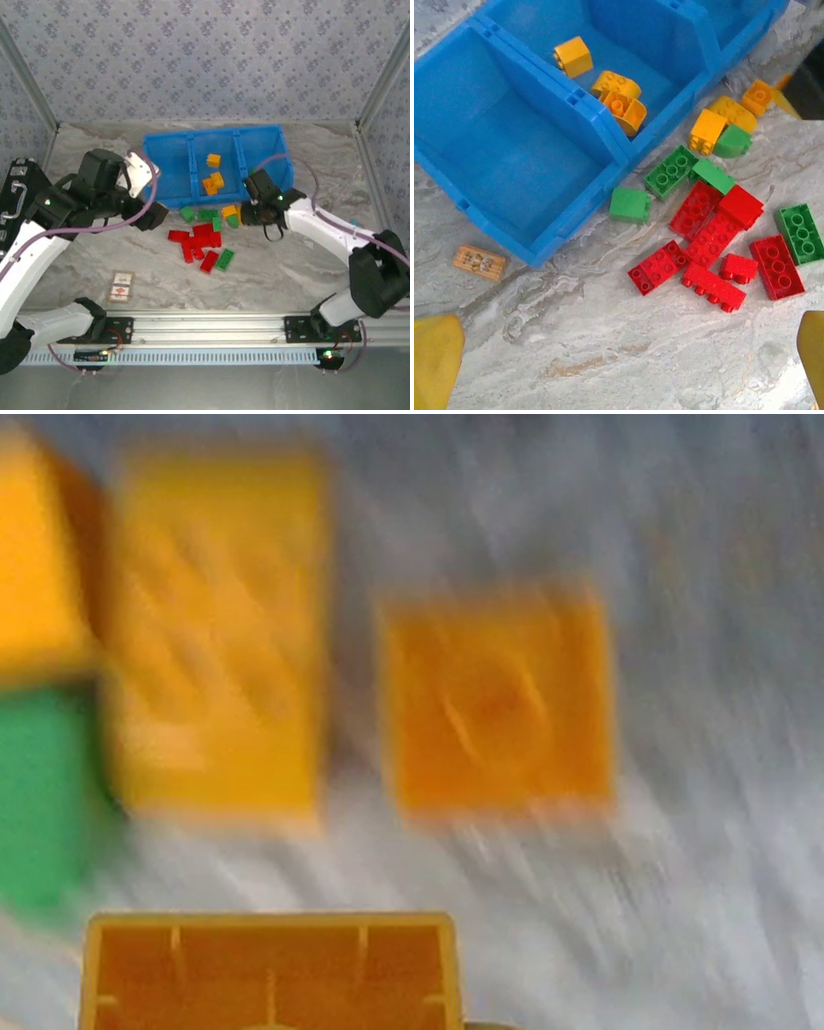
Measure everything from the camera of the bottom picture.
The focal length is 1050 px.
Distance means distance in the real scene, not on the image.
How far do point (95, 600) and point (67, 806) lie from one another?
0.031m

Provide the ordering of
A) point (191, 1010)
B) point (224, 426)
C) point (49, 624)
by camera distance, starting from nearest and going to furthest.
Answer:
1. point (191, 1010)
2. point (49, 624)
3. point (224, 426)

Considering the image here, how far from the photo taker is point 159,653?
0.502ft

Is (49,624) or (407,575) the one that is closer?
(49,624)

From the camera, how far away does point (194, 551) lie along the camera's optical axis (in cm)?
15.4

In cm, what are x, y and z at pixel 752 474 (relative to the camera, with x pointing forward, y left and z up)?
(17.6, -5.4, 4.0)

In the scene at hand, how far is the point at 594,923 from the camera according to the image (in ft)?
0.581

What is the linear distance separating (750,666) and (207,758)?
88mm

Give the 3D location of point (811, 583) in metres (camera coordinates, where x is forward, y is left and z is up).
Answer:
(0.177, -0.063, 0.022)

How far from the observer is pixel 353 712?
6.90 inches

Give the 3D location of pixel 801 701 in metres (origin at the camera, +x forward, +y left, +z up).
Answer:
(0.177, -0.061, 0.003)

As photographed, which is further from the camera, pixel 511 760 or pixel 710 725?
pixel 710 725

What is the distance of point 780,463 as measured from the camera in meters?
0.176

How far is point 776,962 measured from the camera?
178 millimetres

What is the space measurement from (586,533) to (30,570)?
8.9cm

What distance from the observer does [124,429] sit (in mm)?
173

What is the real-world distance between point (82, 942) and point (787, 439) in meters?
0.143

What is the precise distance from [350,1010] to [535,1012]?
9.1 cm

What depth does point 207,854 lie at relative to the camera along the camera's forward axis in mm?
175

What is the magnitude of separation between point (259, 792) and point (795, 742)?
86 millimetres

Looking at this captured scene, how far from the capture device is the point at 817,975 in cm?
17.8

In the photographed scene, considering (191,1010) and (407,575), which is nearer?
(191,1010)

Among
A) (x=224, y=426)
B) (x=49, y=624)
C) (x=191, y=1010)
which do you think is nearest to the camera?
(x=191, y=1010)
